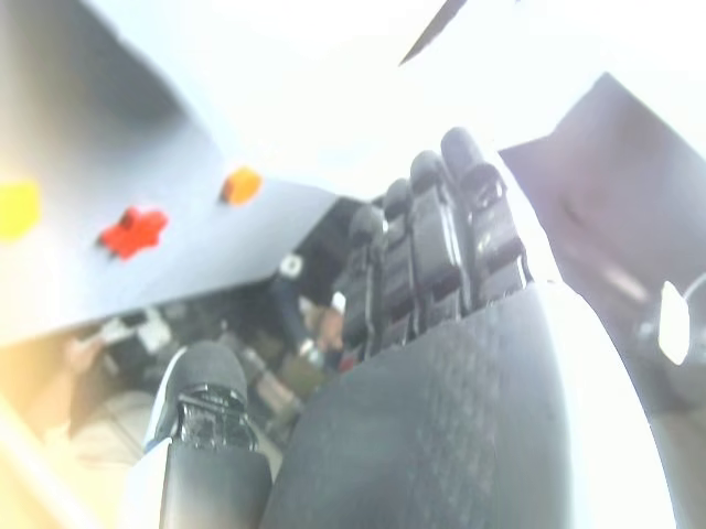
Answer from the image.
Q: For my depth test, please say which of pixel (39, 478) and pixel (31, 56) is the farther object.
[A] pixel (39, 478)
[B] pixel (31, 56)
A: [A] pixel (39, 478)
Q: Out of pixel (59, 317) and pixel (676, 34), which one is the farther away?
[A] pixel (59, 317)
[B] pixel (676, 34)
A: [A] pixel (59, 317)
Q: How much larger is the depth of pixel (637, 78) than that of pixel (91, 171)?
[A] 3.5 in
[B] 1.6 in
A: [A] 3.5 in
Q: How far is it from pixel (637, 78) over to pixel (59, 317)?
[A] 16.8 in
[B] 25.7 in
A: [B] 25.7 in
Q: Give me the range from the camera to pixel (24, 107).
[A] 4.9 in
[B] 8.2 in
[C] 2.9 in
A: [B] 8.2 in
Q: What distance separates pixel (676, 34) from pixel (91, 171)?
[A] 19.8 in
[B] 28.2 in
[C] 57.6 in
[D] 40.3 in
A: [A] 19.8 in
